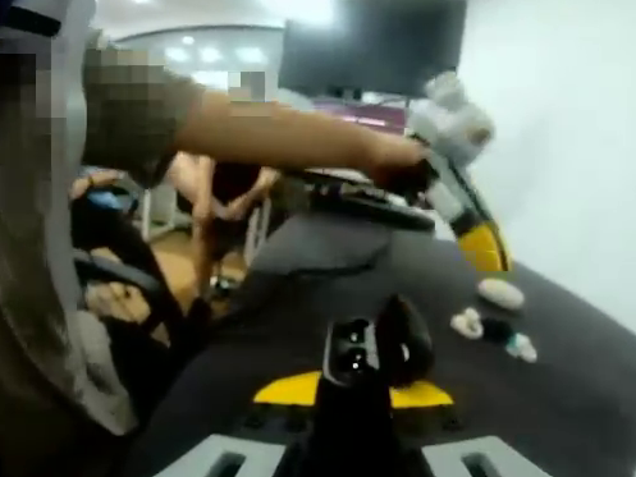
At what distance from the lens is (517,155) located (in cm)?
72.1

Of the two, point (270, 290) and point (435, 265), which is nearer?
point (270, 290)

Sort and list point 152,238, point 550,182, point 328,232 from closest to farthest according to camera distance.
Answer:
point 328,232 → point 550,182 → point 152,238

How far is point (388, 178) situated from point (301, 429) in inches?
10.65

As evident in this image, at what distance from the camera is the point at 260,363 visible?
128 millimetres

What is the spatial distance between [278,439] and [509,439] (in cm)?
11.5

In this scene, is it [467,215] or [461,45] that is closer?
[467,215]

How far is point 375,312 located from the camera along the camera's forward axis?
0.689 ft

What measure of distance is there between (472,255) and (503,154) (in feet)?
2.86

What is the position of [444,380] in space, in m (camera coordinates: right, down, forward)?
(0.073, 0.085, 0.132)

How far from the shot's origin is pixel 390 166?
10.93 inches

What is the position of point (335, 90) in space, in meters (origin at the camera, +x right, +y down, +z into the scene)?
(0.045, -0.488, 0.793)

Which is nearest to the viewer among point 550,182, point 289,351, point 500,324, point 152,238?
point 289,351

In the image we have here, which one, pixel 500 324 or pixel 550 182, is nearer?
pixel 500 324

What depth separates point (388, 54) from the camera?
0.62 m

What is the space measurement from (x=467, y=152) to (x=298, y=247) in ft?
0.76

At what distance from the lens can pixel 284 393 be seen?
0.282 ft

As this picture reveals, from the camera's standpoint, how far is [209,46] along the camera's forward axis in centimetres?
233.5

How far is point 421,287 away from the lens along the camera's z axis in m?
0.29

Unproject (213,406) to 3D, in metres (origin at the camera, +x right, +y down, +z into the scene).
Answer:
(-0.047, 0.069, 0.093)

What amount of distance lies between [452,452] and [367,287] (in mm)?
217

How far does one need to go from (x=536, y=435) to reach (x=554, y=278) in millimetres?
672

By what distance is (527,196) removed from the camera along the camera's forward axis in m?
0.66
